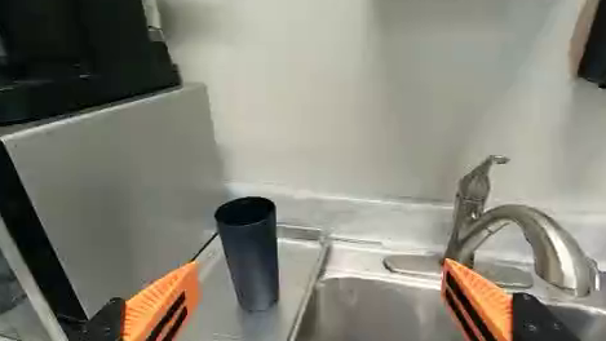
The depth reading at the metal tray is 446 mm.
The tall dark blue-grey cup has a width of 71 mm.
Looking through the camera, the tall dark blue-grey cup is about 411 mm away.
